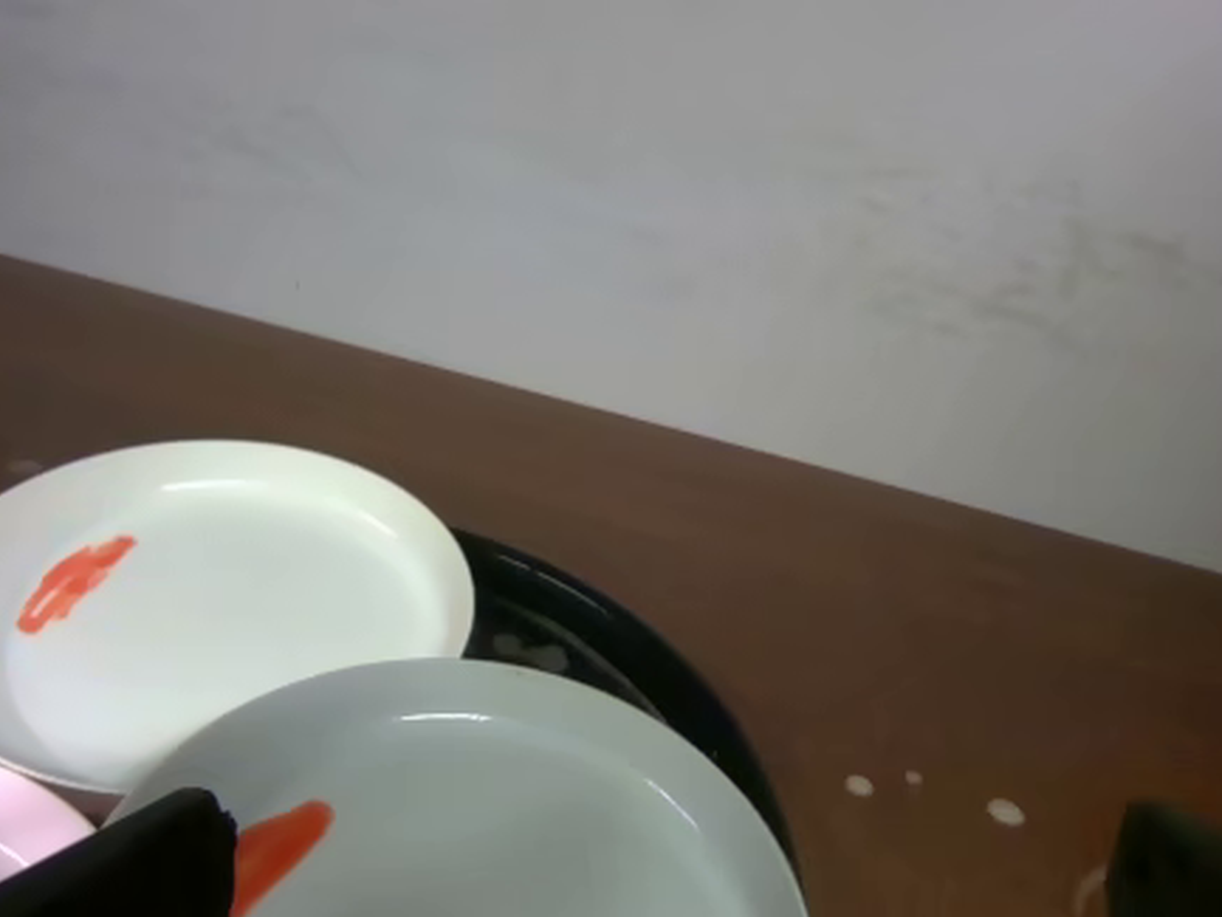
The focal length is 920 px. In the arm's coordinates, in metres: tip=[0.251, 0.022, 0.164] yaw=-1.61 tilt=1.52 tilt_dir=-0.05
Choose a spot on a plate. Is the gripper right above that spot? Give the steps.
Plate: pixel (187, 574)
Going straight down, the gripper lands: below the image
Error right in the image ≈ -0.168 m
Error up in the image ≈ 0.246 m
Image right, in the arm's axes = (cos(yaw), sin(yaw)) = (cos(-1.61), sin(-1.61)) = (-0.039, -0.999)
Image up, in the arm's axes = (-sin(yaw), cos(yaw)) = (0.999, -0.039)
Move = error right · image right + error up · image up = -0.168 · (-0.039, -0.999) + 0.246 · (0.999, -0.039) = (0.252, 0.158) m
Goal = tip + move = (0.251, 0.022) + (0.252, 0.158) = (0.503, 0.180) m
Distance to move = √(0.252² + 0.158²) = 0.297 m
Lined up (within 0.02 m)? 0.297 ≥ 0.02, so no
